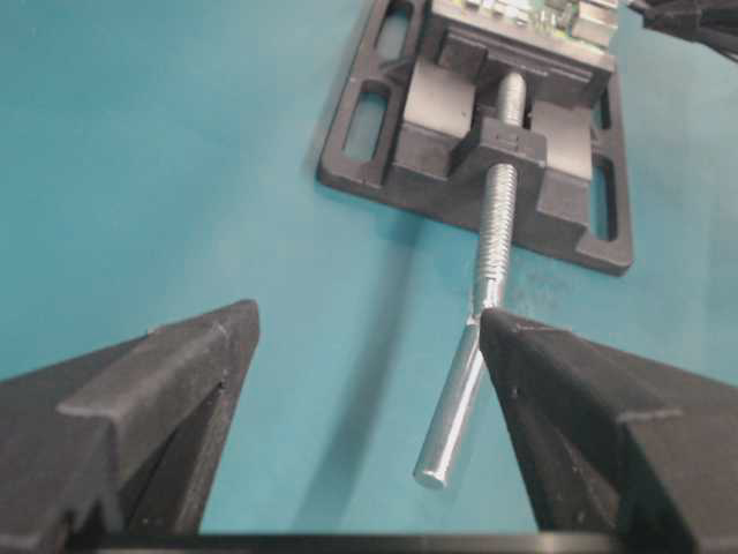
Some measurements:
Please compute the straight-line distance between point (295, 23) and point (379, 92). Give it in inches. 2.8 inches
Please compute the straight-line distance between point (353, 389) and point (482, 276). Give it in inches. 2.7 inches
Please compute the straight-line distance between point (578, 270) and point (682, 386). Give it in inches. 11.0 inches
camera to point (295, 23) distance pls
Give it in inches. 17.1 inches
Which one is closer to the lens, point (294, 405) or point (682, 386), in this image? point (682, 386)
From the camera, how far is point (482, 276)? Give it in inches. 11.5 inches
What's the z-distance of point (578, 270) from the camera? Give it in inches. 14.5 inches
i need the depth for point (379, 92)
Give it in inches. 16.2 inches
